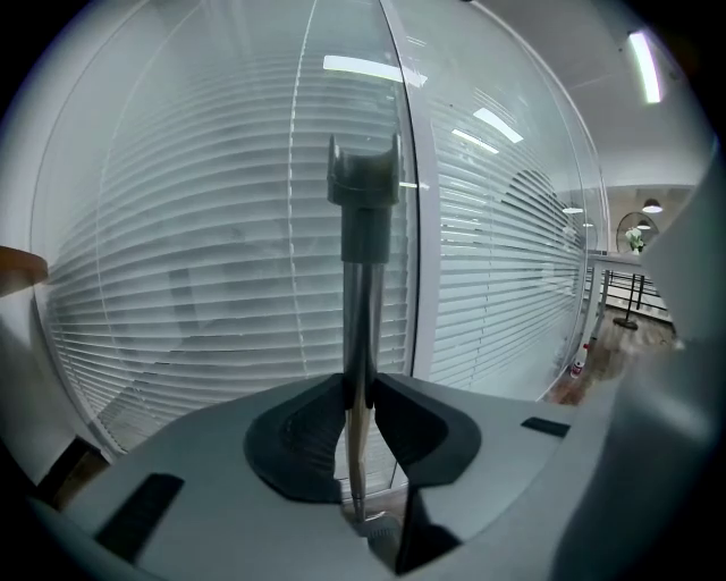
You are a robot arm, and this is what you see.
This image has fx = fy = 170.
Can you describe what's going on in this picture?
A wide fisheye view shows a gripper with dark jaws around an upright metal rod topped by a grey, U-shaped piece. Behind it stand large glass panels with pale blinds, reflecting the ceiling lights. Off to the right, the room opens up to a table, a round mirror-like shape on the far wall and a wood-look floor.

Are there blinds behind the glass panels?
Yes, white horizontal blinds hang behind the glass.

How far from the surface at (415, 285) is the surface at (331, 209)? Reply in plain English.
The surface at (415, 285) lies at a distance from the surface at (331, 209) of about 14.6 cm.

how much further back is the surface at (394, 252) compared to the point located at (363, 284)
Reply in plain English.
Along the optical axis, the surface at (394, 252) is offset behind the point located at (363, 284) by 14.0 cm.

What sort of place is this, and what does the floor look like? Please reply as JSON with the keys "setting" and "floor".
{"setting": "indoor room with glass partitions", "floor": "brown wood-look flooring"}

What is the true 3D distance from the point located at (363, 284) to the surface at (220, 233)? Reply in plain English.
The vector from the point located at (363, 284) to the surface at (220, 233) has a length of 19.0 cm.

